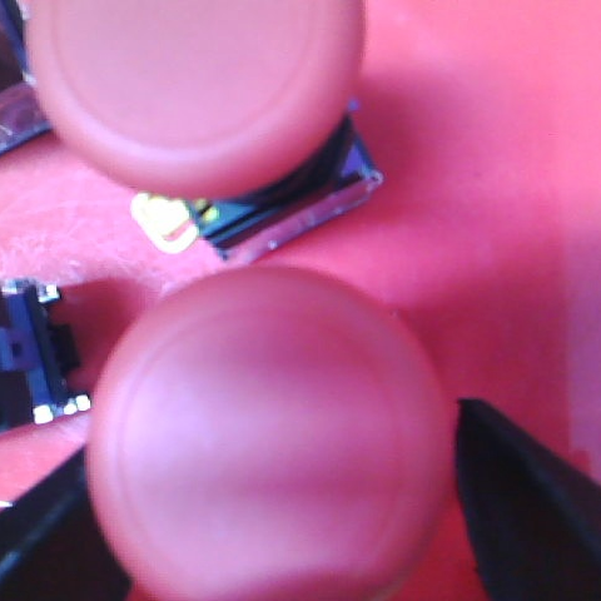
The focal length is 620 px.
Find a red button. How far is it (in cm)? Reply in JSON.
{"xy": [269, 432], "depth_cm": 6.2}
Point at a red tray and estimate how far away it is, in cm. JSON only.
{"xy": [523, 188], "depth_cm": 13.8}
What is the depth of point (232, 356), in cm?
6.4
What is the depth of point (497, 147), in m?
0.139
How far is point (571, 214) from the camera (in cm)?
13.7
